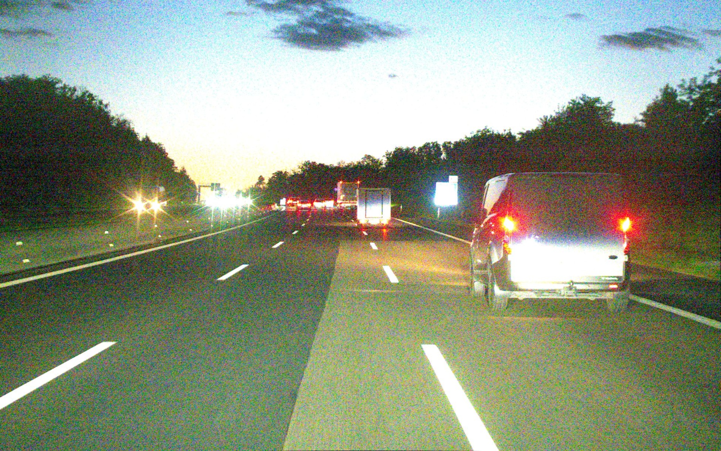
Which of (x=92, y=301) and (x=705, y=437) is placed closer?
(x=705, y=437)

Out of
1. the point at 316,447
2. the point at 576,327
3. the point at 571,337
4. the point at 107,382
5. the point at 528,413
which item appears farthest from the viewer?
the point at 576,327

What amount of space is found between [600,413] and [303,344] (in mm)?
5083

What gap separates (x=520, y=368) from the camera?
12233mm

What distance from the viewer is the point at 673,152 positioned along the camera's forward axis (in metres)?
74.7

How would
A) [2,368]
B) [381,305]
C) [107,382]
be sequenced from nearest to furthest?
[107,382] → [2,368] → [381,305]

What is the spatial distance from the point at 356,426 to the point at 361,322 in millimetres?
7795

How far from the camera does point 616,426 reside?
9.07 metres

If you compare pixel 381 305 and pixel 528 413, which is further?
pixel 381 305

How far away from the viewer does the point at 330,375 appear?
38.1 ft

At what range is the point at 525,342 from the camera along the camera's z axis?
1458 centimetres

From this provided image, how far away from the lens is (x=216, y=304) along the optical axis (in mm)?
19242

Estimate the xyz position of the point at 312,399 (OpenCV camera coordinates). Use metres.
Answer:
(-0.36, 1.40, 10.16)

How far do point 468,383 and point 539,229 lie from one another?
5333 mm

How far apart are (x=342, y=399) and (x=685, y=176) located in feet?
183

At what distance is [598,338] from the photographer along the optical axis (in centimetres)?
1504

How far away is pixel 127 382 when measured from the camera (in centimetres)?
1104

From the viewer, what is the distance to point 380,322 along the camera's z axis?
662 inches

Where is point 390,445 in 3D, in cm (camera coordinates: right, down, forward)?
(21, 143, 822)

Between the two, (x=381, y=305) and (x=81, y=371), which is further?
(x=381, y=305)

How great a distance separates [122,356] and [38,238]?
59.4 ft

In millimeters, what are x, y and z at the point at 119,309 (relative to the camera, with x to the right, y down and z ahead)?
(-3410, 1262, 18428)

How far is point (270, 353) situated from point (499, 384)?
299 centimetres
